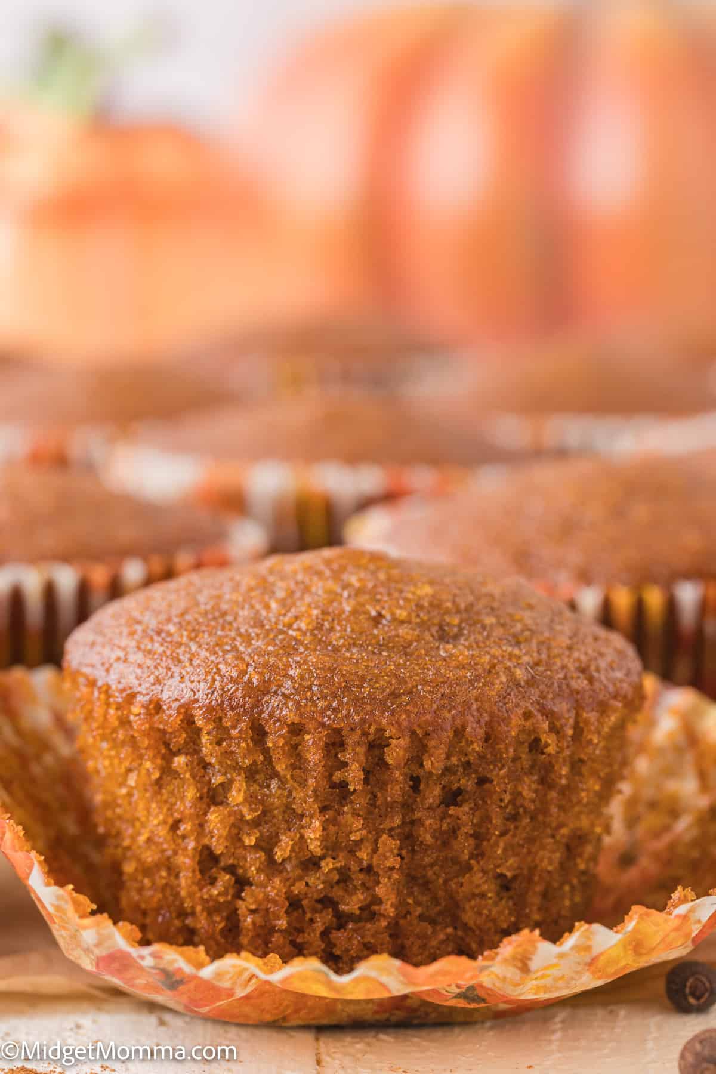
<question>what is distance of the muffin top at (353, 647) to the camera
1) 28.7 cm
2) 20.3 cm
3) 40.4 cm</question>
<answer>2</answer>
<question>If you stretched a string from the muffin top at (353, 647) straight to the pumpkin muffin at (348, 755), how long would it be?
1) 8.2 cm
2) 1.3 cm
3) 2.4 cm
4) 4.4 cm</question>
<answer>2</answer>
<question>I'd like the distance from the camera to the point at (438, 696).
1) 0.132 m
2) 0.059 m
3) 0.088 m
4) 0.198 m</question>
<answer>4</answer>
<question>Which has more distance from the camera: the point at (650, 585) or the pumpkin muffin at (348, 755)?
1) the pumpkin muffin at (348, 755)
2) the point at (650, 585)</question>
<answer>2</answer>
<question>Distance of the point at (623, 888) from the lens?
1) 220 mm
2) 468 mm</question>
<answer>1</answer>
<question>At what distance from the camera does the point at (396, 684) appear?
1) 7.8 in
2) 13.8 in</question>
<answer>1</answer>
